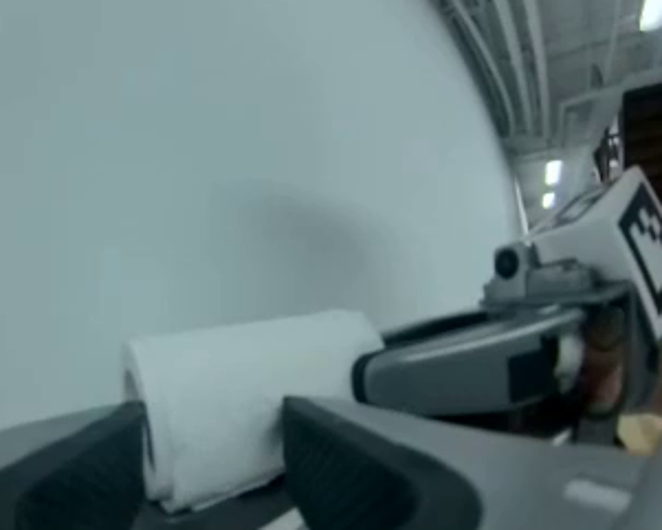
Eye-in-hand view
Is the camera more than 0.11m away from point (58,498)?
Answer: no
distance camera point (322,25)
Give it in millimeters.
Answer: 359
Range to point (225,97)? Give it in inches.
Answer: 8.2
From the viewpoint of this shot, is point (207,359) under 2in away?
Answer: no
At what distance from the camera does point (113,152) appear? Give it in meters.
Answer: 0.136
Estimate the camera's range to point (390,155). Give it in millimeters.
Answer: 471
